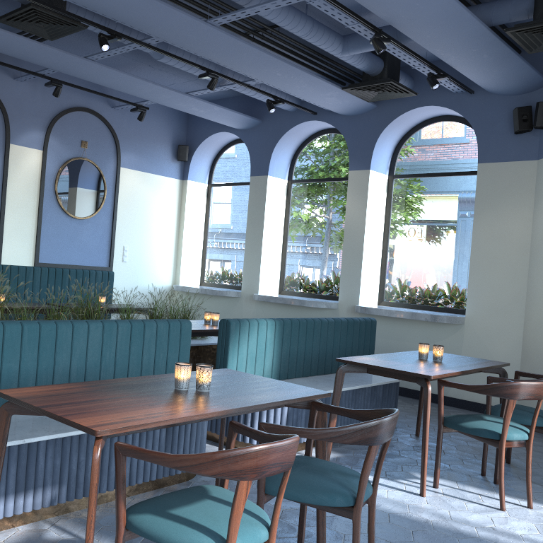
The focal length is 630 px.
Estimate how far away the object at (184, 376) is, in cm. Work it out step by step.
Opposite edges: (183, 362), (181, 390)
Actual size ≈ 13.1 cm
Size in the image = √((183 - 181)² + (390 - 362)²) = 28 px
Distance = focal length × actual size / size in the image = 630 × 13.1 / 28 = 294.8 cm
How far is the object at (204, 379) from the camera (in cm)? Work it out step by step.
Opposite edges: (204, 363), (203, 391)
Actual size ≈ 13.2 cm
Size in the image = √((204 - 203)² + (391 - 363)²) = 28 px
Distance = focal length × actual size / size in the image = 630 × 13.2 / 28 = 297.0 cm
